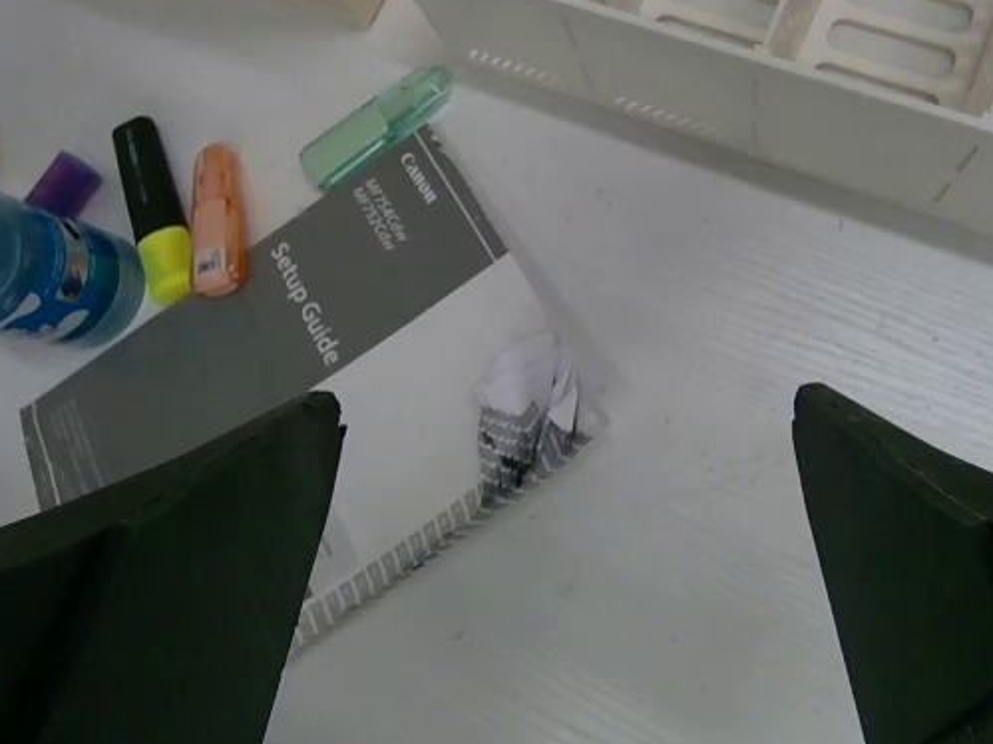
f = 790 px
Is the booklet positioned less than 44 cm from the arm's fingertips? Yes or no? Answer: yes
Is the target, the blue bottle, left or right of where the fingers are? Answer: left
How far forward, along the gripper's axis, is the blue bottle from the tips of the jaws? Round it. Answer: 16 cm
